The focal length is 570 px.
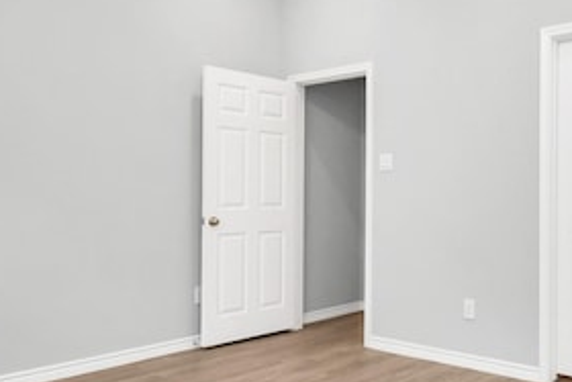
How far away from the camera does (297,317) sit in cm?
498

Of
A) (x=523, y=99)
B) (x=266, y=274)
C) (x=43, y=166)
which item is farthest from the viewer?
(x=266, y=274)

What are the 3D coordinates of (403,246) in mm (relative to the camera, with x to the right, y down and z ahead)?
(871, 402, 4103)

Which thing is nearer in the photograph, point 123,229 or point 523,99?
point 523,99

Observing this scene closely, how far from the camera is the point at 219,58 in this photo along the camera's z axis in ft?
15.8

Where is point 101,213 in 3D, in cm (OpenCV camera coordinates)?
(-115, 15, 424)

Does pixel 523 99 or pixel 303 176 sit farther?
pixel 303 176

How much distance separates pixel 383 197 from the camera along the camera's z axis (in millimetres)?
4265

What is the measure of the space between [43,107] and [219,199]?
4.11ft

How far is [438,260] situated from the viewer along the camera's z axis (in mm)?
3854

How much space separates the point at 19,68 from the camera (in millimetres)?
3948

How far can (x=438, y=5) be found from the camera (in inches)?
153

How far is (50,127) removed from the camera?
4058mm

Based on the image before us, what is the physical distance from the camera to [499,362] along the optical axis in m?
3.44

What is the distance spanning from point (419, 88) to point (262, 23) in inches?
65.8

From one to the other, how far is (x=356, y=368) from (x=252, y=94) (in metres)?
2.28

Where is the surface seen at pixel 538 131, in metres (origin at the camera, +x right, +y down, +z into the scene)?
(1.54, -0.37, 3.26)

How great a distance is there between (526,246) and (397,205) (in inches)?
42.9

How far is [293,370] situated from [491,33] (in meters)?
2.55

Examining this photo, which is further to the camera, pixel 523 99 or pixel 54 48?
pixel 54 48

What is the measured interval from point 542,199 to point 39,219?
308 centimetres

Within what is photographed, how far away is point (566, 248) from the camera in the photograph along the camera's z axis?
10.4 ft

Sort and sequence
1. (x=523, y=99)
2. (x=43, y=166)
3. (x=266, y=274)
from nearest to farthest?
(x=523, y=99) → (x=43, y=166) → (x=266, y=274)
